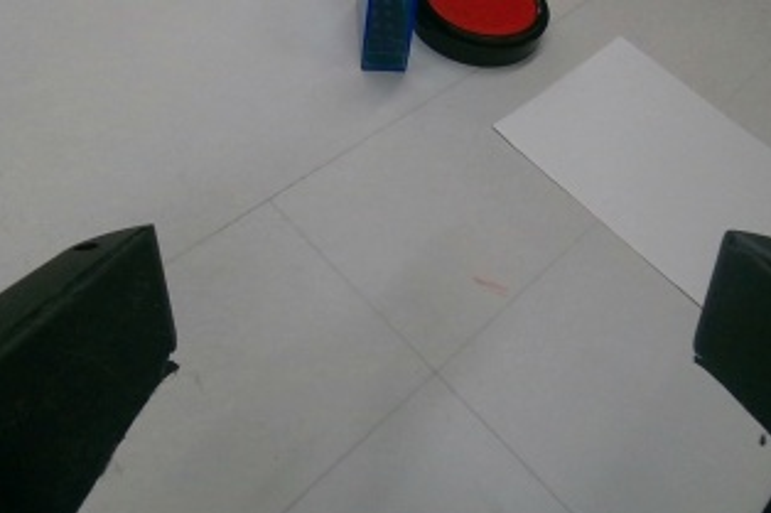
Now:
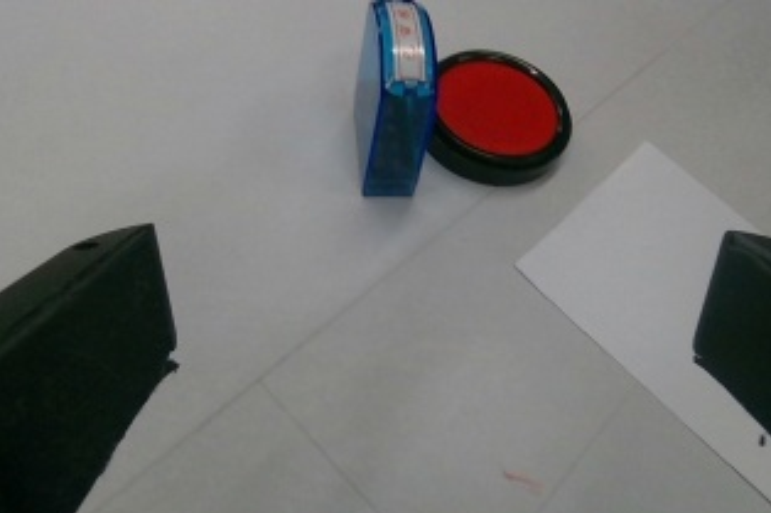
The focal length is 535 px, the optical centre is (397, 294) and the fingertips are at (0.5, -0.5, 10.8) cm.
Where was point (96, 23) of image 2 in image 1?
out of view
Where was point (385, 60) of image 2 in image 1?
out of view
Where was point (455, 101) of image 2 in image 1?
out of view
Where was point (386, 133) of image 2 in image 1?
[382, 17]
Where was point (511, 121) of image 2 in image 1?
[494, 6]
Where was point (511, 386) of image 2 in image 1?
[486, 216]
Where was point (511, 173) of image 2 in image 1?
[493, 53]
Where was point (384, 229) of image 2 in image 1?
[379, 96]
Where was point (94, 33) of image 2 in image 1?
out of view
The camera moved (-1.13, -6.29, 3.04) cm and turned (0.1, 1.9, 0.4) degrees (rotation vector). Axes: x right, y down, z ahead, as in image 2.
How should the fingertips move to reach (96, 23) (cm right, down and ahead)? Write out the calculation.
In image 1: out of view, so can't triangulate
Depth ≈ 23.1 cm
Right of the camera ≈ -13.2 cm
Down from the camera ≈ -11.9 cm
Offset = (right, down, depth) − fingertips = (-13.2, -11.9, 23.1) − (0.5, -0.5, 10.8) = (-13.7, -11.4, 12.3) cm
Between the fingers? no
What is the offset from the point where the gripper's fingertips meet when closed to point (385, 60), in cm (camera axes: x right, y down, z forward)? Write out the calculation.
In image 1: out of view, so can't triangulate
Depth ≈ 17.3 cm
Right of the camera = (x − centre x) × depth ÷ focal length = (385 − 397) × 17.3 ÷ 535 = -0.4 cm
Down from the camera = (y − centre y) × depth ÷ focal length = (60 − 294) × 17.3 ÷ 535 = -7.6 cm
Offset = (right, down, depth) − fingertips = (-0.4, -7.6, 17.3) − (0.5, -0.5, 10.8) = (-0.9, -7.1, 6.5) cm
Between the fingers? no
